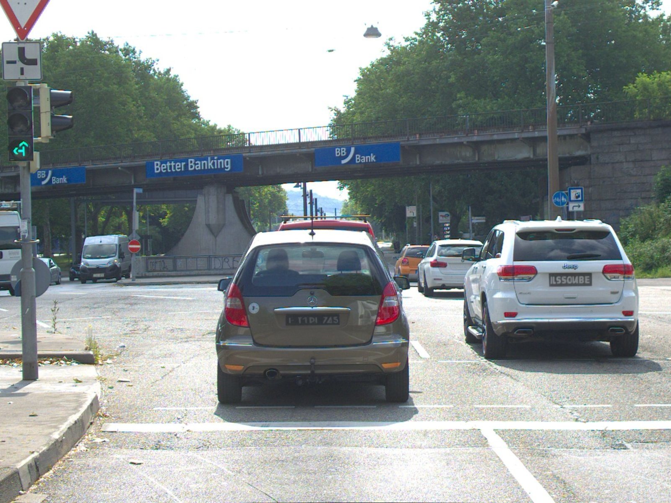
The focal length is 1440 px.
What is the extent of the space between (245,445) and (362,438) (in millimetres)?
938

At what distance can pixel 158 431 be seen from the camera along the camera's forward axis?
420 inches

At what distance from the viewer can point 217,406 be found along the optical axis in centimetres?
1236

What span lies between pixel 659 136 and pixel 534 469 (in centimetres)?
5432

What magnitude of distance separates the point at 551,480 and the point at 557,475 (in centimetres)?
18

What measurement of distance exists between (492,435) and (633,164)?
53.3 meters

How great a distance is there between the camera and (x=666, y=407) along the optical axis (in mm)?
12149

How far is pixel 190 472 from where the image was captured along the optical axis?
892 centimetres

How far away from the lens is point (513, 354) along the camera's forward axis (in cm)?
1773

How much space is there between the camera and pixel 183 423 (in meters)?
11.4

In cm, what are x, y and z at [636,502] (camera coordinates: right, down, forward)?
(166, 138, 793)

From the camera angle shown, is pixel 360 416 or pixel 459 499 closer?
pixel 459 499

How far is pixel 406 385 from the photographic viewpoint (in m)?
13.2

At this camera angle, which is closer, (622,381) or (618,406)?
(618,406)

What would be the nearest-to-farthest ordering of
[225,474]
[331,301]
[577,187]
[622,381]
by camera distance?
[225,474], [331,301], [622,381], [577,187]

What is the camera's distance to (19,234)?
41.9m

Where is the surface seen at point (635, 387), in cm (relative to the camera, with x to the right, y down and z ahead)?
(289, 130, 1377)

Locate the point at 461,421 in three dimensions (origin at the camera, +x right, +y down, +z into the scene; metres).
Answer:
(0.98, 1.32, 11.20)

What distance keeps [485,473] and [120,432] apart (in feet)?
10.1

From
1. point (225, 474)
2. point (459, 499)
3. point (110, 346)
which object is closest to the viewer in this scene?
point (459, 499)

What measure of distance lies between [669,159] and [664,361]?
46.2m

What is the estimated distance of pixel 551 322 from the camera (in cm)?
1766

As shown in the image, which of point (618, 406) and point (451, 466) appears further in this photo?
point (618, 406)
